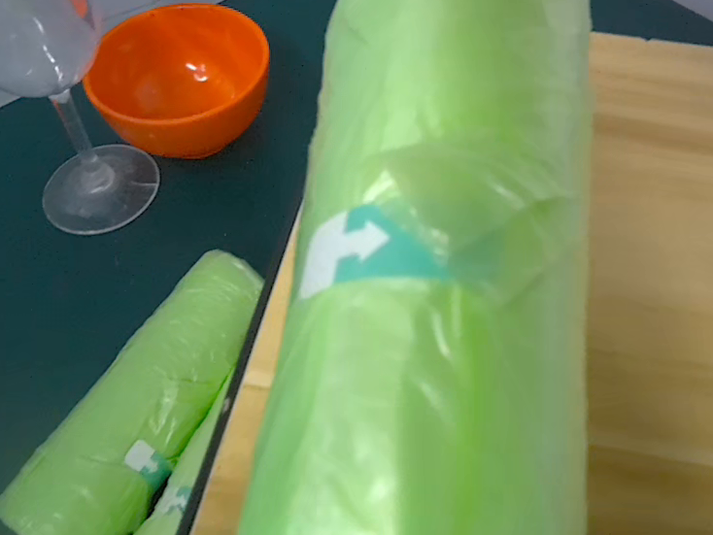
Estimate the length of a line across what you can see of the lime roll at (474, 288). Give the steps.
Actual span ~ 3.8 cm
Endpoints: (291, 288), (587, 288)
Span in pixels = 587 - 291 = 296 px
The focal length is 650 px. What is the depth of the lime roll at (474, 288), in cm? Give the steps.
Depth = focal length * actual span / span in pixels = 650 * 3.8 / 296 = 8.3 cm
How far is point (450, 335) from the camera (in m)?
0.07
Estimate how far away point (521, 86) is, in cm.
9.1
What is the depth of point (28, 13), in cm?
31.3
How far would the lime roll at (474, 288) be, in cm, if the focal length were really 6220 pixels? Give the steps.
Depth = focal length * actual span / span in pixels = 6220 * 3.8 / 296 = 79.9 cm
